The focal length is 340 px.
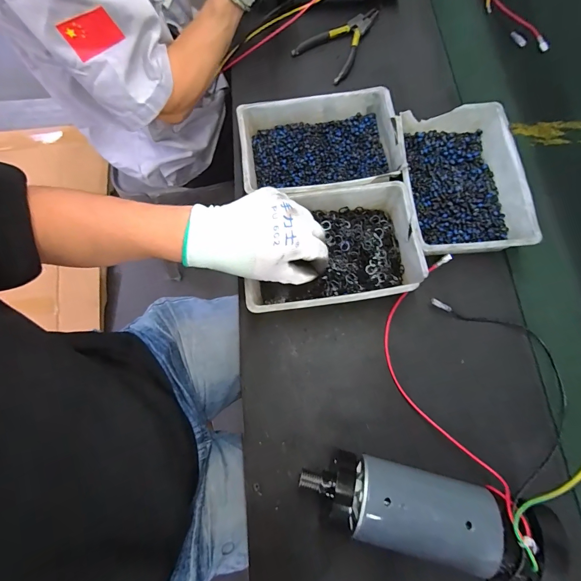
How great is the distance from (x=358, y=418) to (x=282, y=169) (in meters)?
0.339

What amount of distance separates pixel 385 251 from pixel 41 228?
382 mm

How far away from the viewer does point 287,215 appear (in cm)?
33.1

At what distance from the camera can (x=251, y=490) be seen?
0.369 metres

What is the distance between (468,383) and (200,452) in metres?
0.368

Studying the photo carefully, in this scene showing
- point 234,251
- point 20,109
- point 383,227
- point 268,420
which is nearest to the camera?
point 234,251

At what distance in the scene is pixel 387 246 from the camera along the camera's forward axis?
42.9cm

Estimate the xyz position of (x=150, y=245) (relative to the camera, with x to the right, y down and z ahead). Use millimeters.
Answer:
(-140, -45, 337)

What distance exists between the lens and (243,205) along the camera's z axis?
1.133 ft

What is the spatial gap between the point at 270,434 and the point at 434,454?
178 mm

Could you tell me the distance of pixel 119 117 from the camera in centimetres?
46.9

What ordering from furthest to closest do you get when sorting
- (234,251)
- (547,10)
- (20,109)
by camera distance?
(20,109)
(547,10)
(234,251)

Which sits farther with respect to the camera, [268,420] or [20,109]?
[20,109]

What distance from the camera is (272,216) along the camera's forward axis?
33.1 cm

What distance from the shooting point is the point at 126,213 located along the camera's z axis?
34.2cm

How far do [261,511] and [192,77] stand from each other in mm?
573

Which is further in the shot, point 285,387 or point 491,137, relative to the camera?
point 491,137

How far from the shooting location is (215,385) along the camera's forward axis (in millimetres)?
553

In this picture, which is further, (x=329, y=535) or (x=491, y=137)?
(x=491, y=137)

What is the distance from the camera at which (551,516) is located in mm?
313

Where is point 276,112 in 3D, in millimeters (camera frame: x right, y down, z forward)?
(-20, -248, 470)

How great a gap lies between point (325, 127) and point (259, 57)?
0.193m

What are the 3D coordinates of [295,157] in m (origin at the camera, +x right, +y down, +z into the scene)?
(0.007, -0.189, 0.476)
